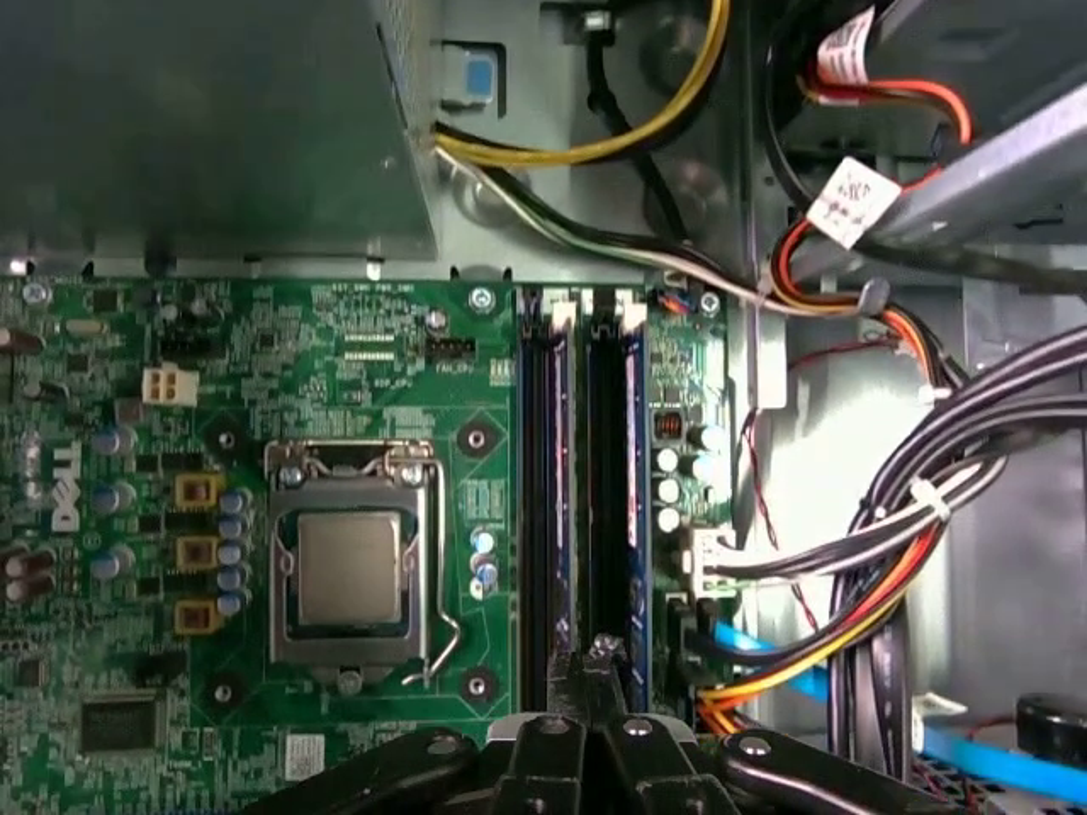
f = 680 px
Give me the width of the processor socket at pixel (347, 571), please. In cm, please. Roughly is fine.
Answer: ~3 centimeters
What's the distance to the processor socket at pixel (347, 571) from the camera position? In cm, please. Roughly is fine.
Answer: ~20 centimeters
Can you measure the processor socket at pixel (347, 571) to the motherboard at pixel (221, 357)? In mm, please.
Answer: ~76 millimeters
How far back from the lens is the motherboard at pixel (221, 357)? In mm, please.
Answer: ~204 millimeters
